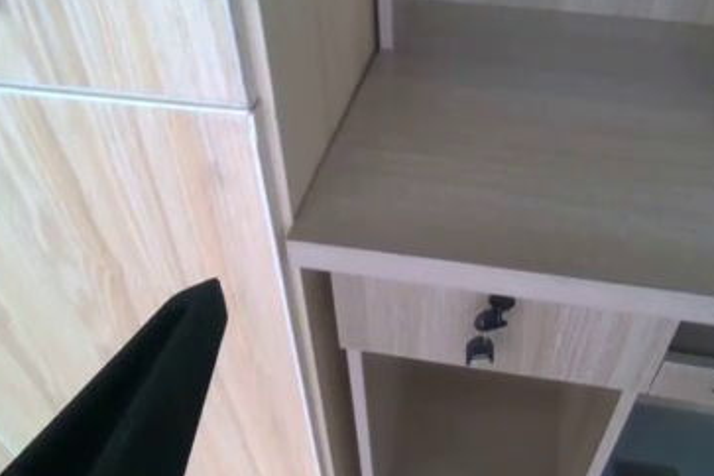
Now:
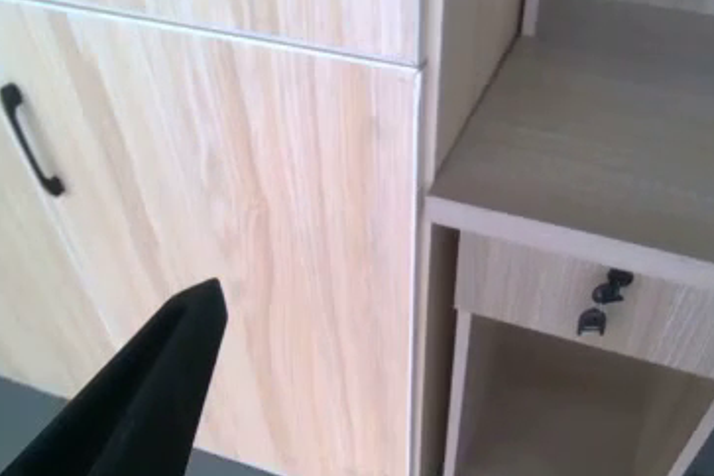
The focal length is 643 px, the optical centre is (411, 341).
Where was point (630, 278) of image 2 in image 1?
[511, 302]
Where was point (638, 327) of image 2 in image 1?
[528, 348]
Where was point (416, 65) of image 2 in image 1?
[246, 107]
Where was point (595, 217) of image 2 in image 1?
[466, 243]
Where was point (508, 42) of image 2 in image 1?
[366, 59]
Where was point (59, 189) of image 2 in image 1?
out of view
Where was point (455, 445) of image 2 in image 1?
out of view
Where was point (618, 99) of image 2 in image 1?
[483, 110]
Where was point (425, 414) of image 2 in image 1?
[333, 452]
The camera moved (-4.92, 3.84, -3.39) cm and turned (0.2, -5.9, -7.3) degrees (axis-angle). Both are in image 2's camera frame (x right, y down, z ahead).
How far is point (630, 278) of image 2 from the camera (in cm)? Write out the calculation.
In image 1: (511, 302)
Lens distortion: small
With the camera's turn undone = (511, 302) rotated by (-0.2, 5.9, 7.3) degrees = (584, 321)
Parallax in x = 584 - 630 = -46 px
Pixels from centre = 584 - 411 = 173 px
Depth = (focal length × move right - pixels from centre × move ahead) / parallax = (643 × (-4.92) - 173 × (-3.39)) / (-46) = (-3163.56 - (-586.47)) / (-46) = -2577.09 / (-46) = 56.0 cm
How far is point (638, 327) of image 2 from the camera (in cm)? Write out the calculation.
In image 1: (528, 348)
Lens distortion: small
With the camera's turn undone = (528, 348) rotated by (-0.2, 5.9, 7.3) degrees = (596, 370)
Parallax in y = 370 - 327 = 43 px
Pixels from centre = 370 - 341 = 29 px
Depth = (focal length × move down - pixels from centre × move ahead) / parallax = (643 × 3.84 - 29 × (-3.39)) / 43 = (2469.12 - (-98.31)) / 43 = 2567.43 / 43 = 59.7 cm
